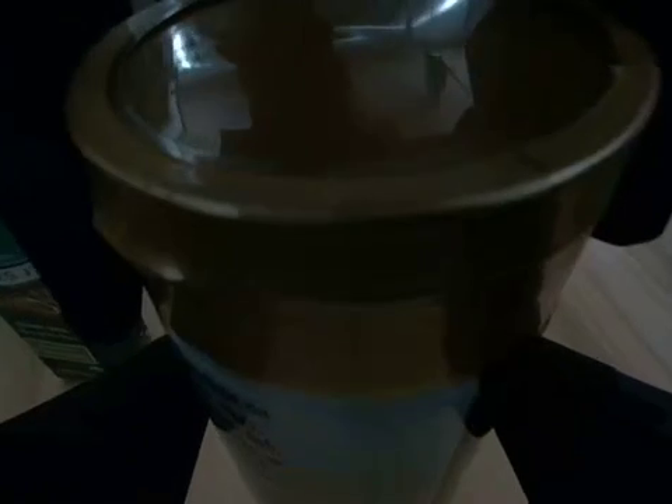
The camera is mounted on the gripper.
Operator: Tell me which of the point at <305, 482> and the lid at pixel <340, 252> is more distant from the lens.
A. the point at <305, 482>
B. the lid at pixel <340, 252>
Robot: A.
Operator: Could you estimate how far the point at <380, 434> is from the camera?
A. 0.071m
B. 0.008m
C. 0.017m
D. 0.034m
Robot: A.
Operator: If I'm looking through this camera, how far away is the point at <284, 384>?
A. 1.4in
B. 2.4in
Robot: B.
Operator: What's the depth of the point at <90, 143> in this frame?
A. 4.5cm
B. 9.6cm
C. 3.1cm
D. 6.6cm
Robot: A.
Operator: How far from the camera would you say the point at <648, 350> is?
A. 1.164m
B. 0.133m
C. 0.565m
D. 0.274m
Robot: D.
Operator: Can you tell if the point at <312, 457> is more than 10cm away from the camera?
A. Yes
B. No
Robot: B.
